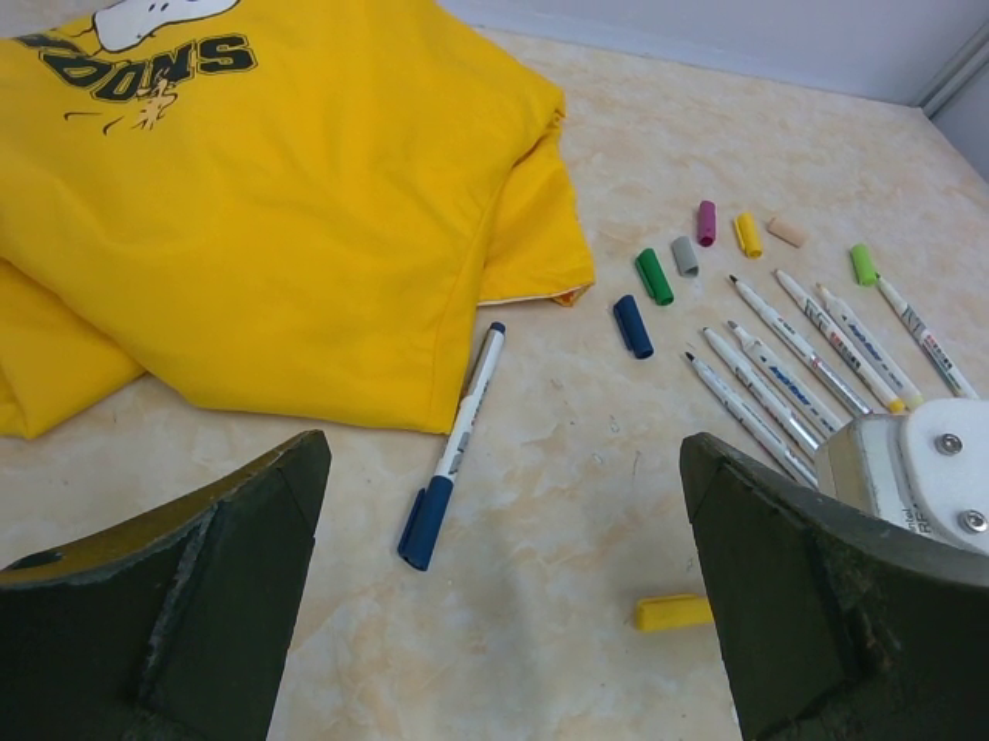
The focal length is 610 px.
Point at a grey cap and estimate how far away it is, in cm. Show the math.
Position in the image: (685, 255)
Edge pixels: (679, 238), (691, 277)
Span in pixels = √((691 - 679)² + (277 - 238)²) = 41 px
Real span ≈ 3.0 cm
Depth = focal length × real span / span in pixels = 610 × 3.0 / 41 = 44.6 cm
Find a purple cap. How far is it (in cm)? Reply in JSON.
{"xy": [705, 215], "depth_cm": 45.6}
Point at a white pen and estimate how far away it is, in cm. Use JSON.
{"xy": [918, 331], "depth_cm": 46.2}
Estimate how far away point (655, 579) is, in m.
0.29
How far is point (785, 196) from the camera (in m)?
0.53
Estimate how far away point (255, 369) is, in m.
0.26
